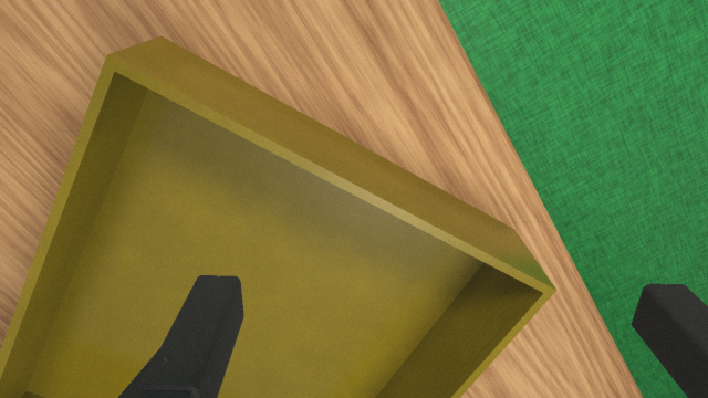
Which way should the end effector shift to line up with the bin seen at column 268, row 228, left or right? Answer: Left, judging by the image.
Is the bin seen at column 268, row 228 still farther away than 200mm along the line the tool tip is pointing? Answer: No
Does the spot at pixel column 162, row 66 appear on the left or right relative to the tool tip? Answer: From what I can see, left.
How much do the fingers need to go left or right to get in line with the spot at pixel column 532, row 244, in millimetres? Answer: 78mm right to line up with the spot at pixel column 532, row 244.
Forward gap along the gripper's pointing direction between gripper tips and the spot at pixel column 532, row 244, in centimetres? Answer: Approx. 14.3cm.
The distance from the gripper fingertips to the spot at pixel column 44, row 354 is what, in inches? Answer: Close to 10.8in.
